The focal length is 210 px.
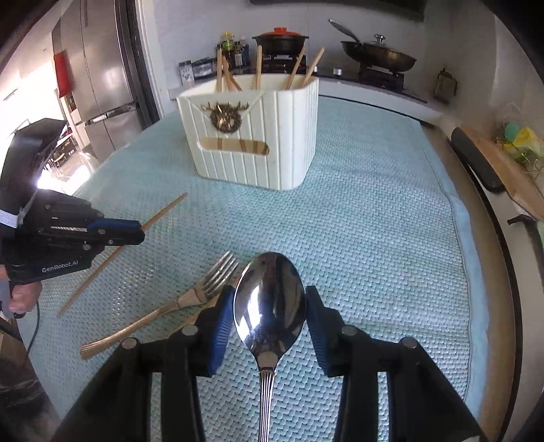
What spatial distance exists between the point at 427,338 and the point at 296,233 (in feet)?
0.55

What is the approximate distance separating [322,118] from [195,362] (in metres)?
0.49

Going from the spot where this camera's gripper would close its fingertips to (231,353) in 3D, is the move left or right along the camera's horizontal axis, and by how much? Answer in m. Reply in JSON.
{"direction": "left", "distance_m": 0.030}

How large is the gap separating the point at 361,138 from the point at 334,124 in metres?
0.07

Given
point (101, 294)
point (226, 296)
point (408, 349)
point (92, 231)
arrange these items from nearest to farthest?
point (408, 349)
point (226, 296)
point (92, 231)
point (101, 294)

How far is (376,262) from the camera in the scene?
182mm

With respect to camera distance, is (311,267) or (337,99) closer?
(311,267)

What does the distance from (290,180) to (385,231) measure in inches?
4.88

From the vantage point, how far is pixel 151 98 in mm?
623

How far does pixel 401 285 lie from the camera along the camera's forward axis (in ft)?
0.54

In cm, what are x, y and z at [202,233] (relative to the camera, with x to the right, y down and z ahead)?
(-7.1, -0.2, 21.7)

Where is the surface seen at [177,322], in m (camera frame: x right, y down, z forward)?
(-0.079, 0.075, 0.157)

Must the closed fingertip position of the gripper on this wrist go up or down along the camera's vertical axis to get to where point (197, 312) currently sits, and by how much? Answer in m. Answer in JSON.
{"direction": "down", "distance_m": 0.030}

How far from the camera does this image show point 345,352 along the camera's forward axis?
2.71 inches

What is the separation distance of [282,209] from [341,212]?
2.62 inches

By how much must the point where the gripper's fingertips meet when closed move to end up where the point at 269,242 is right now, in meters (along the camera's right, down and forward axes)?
(-0.001, -0.030, 0.076)

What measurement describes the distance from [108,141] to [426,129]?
5.264 feet

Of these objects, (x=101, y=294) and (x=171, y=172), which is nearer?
(x=101, y=294)

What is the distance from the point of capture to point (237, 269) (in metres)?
0.19

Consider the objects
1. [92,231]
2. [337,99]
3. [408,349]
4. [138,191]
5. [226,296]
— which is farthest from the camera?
[337,99]

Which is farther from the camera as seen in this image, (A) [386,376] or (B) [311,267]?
(B) [311,267]

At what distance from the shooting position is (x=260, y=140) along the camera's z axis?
0.20 metres

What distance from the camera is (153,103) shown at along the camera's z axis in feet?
2.12

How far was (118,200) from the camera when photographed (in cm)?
27.5

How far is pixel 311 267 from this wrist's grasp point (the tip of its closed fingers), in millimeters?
68

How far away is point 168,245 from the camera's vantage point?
21.0 centimetres

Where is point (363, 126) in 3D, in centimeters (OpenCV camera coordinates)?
(20.9, -23.9, 38.1)
